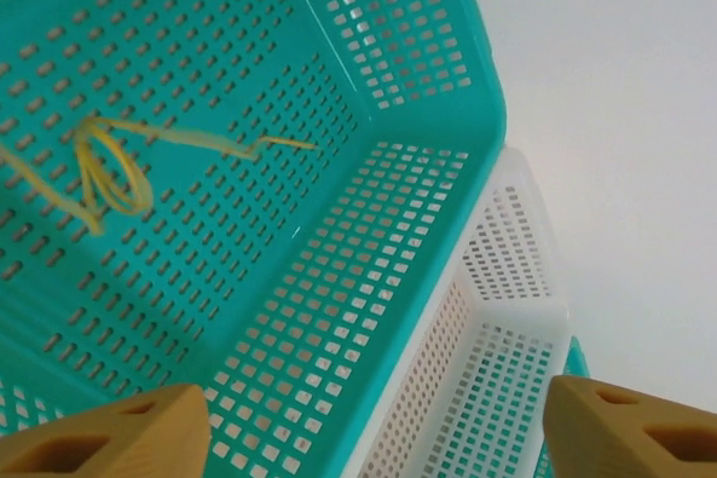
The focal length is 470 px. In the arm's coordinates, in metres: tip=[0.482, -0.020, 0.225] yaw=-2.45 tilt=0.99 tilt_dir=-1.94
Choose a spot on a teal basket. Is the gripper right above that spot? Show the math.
Teal basket: pixel (273, 280)
Where the gripper would land: (25, 293)
Gap right in the picture ~ 0.139 m
Gap up in the picture ~ -0.008 m (measured parallel to the ground, though from here the point appears above the landing spot)
Picture right, in the arm's axes = (cos(yaw), sin(yaw)) = (cos(-2.45), sin(-2.45)) = (-0.770, -0.638)
Picture up, in the arm's axes = (-sin(yaw), cos(yaw)) = (0.638, -0.770)
Move = gap right * picture right + gap up * picture up = 0.139 * (-0.770, -0.638) + (-0.008) * (0.638, -0.770) = (-0.112, -0.083) m
Target = tip + move = (0.482, -0.020) + (-0.112, -0.083) = (0.370, -0.103) m
Distance to move = sqrt((-0.112)**2 + (-0.083)**2) = 0.139 m
Lined up (within 0.02 m)? 0.139 >= 0.02, so no
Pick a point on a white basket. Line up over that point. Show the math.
White basket: pixel (449, 448)
Where the gripper would land: (25, 293)
Gap right in the picture ~ 0.339 m
Gap up in the picture ~ -0.194 m
Picture right, in the arm's axes = (cos(yaw), sin(yaw)) = (cos(-2.45), sin(-2.45)) = (-0.770, -0.638)
Picture up, in the arm's axes = (-sin(yaw), cos(yaw)) = (0.638, -0.770)
Move = gap right * picture right + gap up * picture up = 0.339 * (-0.770, -0.638) + (-0.194) * (0.638, -0.770) = (-0.385, -0.067) m
Target = tip + move = (0.482, -0.020) + (-0.385, -0.067) = (0.097, -0.087) m
Distance to move = sqrt((-0.385)**2 + (-0.067)**2) = 0.391 m
Lined up to begin with (within 0.02 m)? 0.391 >= 0.02, so no
